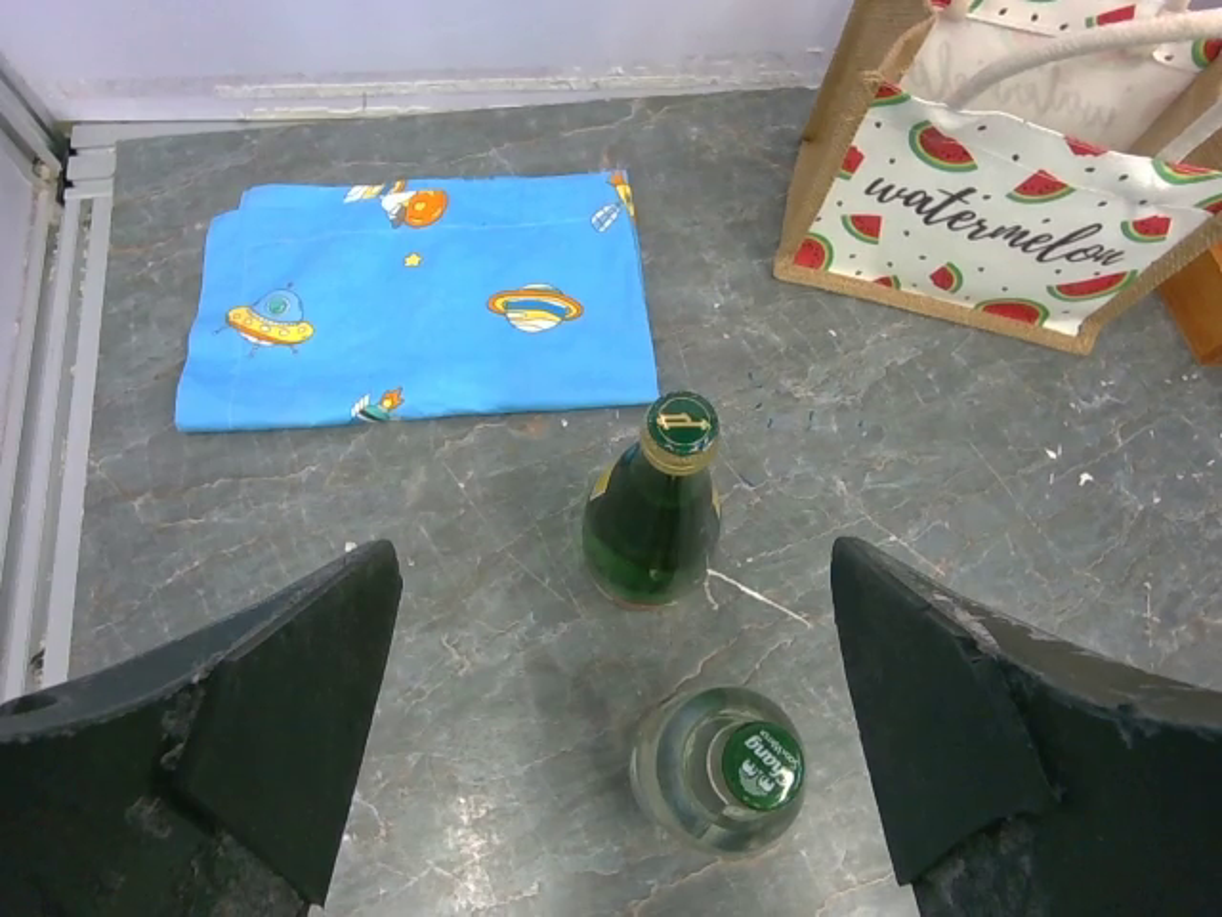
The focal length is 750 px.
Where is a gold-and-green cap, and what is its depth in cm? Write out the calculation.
Position in the image: (680, 421)
Edges: (680, 392), (680, 474)
Size in the image = 474 - 392 = 82 px
True size ≈ 2.9 cm
Depth = focal length · true size / size in the image = 750 · 2.9 / 82 = 26.5 cm
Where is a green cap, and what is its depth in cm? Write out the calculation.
Position in the image: (760, 755)
Edges: (762, 723), (762, 810)
Size in the image = 810 - 723 = 87 px
True size ≈ 2.6 cm
Depth = focal length · true size / size in the image = 750 · 2.6 / 87 = 22.4 cm
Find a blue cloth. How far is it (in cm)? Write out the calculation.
Position in the image: (434, 297)
Edges: (198, 311), (642, 285)
Size in the image = √((642 - 198)² + (311 - 285)²) = 445 px
True size ≈ 28.3 cm
Depth = focal length · true size / size in the image = 750 · 28.3 / 445 = 47.7 cm
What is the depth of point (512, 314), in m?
0.475
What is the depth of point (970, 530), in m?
0.450
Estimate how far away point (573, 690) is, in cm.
40.0
